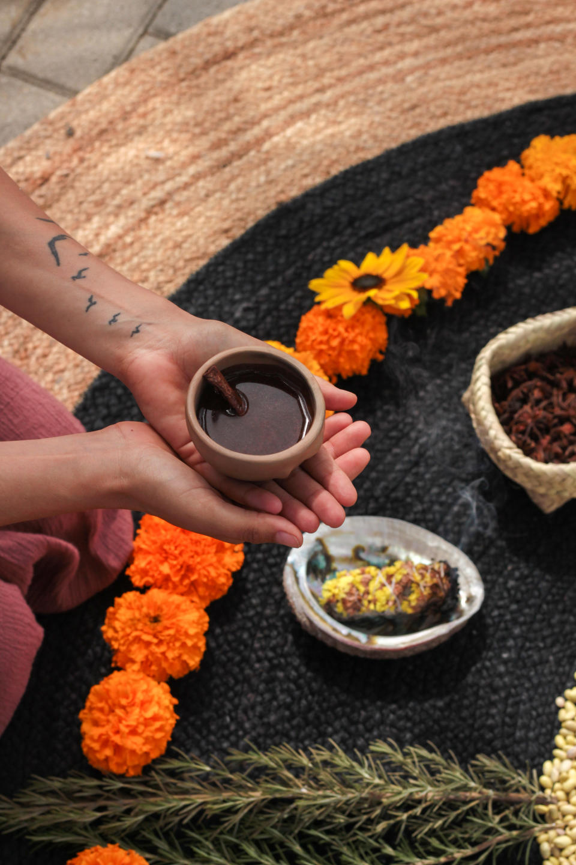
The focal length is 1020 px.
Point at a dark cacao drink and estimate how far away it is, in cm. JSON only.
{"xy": [261, 412], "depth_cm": 65.4}
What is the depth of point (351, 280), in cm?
92.6
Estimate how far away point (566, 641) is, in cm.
88.4
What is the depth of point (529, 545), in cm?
91.1
